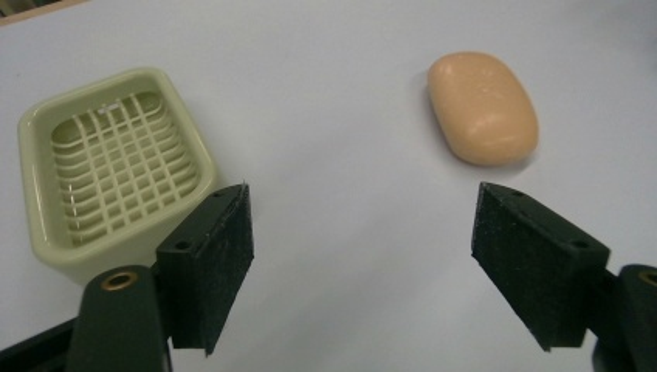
- Compared to 9.4 cm, is the soap wider? Answer in JSON.
- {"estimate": false}
- the depth at the soap, in centimetres? No need to be exact. Answer in JSON.
- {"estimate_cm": 19}
- what is distance of the dish to the camera
Give it in centimetres. No need to be exact. Answer in JSON.
- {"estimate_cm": 19}
- I need the actual distance from the dish at (112, 166) to the soap at (484, 109), not the on-screen one. Give it in centimetres. No need to be exact. Answer in JSON.
- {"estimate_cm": 21}
